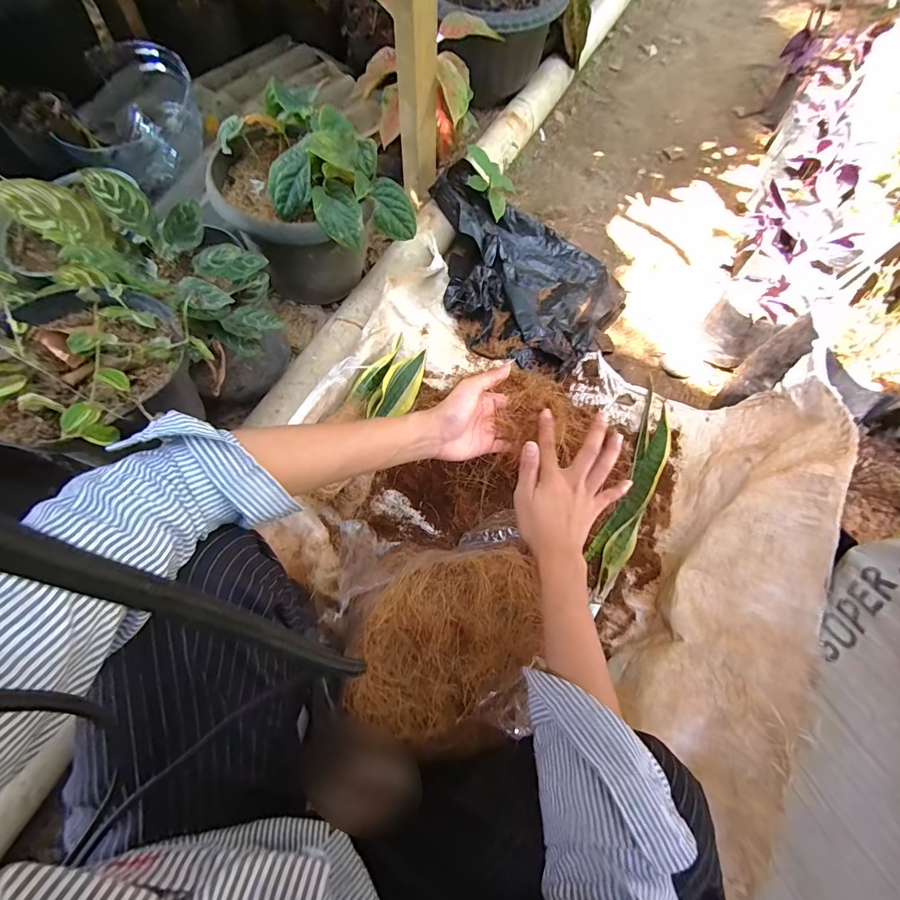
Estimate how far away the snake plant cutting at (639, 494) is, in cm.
67.8
